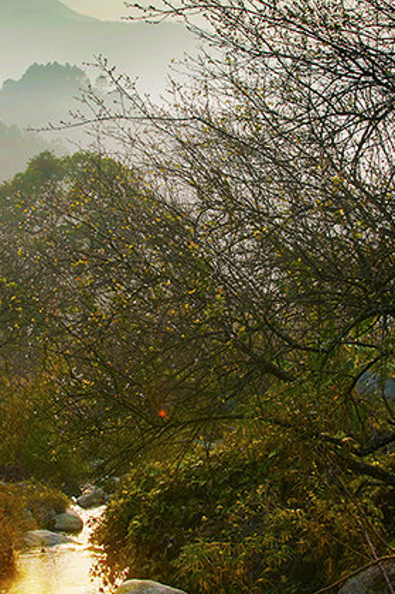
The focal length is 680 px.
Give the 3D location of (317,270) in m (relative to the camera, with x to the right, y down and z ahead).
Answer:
(0.69, -0.16, 3.97)

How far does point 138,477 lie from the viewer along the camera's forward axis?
10.2 metres

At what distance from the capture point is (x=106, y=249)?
544 centimetres

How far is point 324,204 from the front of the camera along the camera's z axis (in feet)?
13.0

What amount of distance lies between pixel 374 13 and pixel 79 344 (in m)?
3.63

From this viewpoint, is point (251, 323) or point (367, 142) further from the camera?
point (251, 323)

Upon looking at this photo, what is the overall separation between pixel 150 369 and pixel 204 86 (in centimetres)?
229

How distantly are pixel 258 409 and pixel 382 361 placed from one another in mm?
1611

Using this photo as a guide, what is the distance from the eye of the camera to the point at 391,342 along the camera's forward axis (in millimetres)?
3869

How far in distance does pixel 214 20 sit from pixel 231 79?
39cm

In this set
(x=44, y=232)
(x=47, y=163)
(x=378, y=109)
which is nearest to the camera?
(x=378, y=109)

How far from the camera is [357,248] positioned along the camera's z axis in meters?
3.77

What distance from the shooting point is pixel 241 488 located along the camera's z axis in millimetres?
8747

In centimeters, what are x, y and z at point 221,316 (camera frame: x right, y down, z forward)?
(16, 12, 456)

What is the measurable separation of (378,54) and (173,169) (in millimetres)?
1785

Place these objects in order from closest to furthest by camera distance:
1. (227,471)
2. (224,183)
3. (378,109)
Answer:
(378,109) < (224,183) < (227,471)

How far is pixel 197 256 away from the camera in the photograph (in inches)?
188

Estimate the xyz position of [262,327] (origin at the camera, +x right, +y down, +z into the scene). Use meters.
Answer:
(0.42, 0.19, 4.49)

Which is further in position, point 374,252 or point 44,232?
point 44,232

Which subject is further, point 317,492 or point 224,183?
point 317,492

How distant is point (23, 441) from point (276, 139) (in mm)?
12698

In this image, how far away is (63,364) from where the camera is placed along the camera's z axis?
8384mm

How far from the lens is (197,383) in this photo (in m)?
5.06
